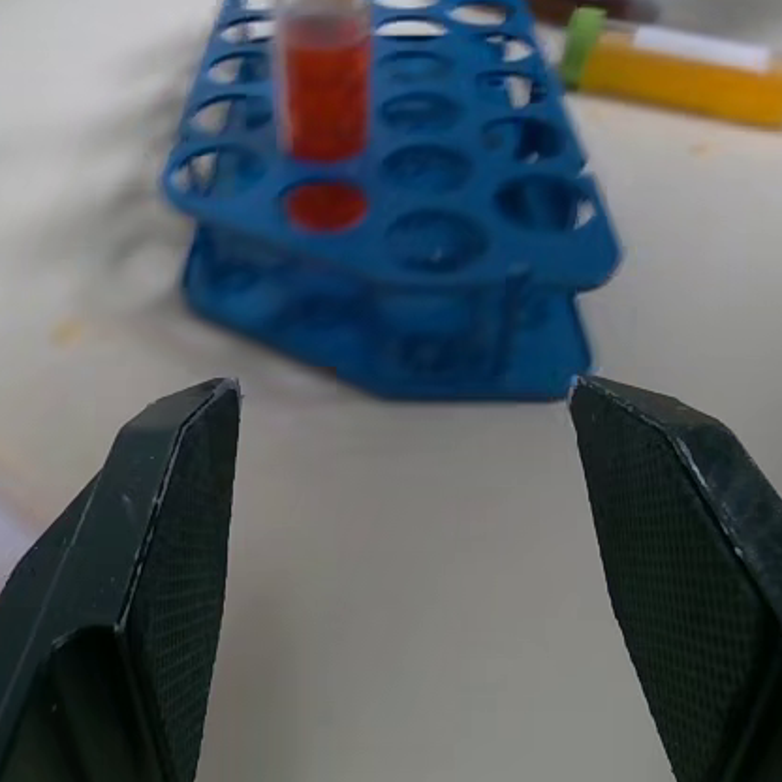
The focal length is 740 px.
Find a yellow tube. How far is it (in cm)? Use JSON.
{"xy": [702, 74], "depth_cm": 31.9}
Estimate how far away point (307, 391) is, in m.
0.215
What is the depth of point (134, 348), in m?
0.229
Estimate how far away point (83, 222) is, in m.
0.275
